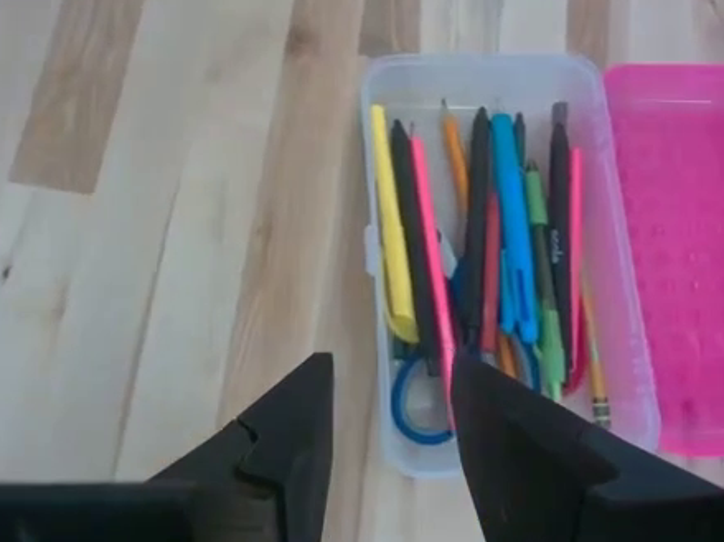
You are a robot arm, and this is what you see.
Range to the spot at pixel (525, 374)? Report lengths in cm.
Around 27.3 centimetres.

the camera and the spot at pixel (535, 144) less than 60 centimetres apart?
yep

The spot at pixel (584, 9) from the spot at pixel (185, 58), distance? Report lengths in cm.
roughly 25.8 centimetres

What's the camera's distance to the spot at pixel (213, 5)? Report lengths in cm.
The spot at pixel (213, 5) sits about 32.4 centimetres away.

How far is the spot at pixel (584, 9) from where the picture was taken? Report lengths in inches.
14.1 inches, roughly.

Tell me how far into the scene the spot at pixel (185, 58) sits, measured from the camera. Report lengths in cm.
31.3 centimetres.

